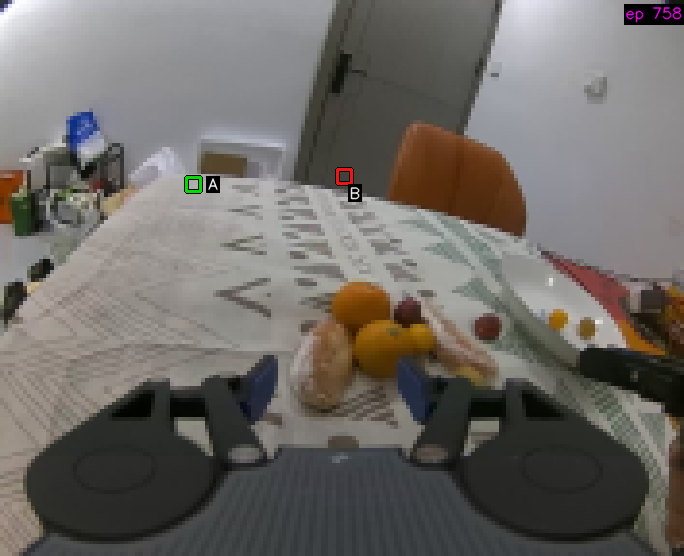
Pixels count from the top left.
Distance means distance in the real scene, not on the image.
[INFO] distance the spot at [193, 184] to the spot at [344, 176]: 1378 millimeters
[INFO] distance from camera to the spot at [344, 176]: 1683 millimeters
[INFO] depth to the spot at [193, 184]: 404 millimeters
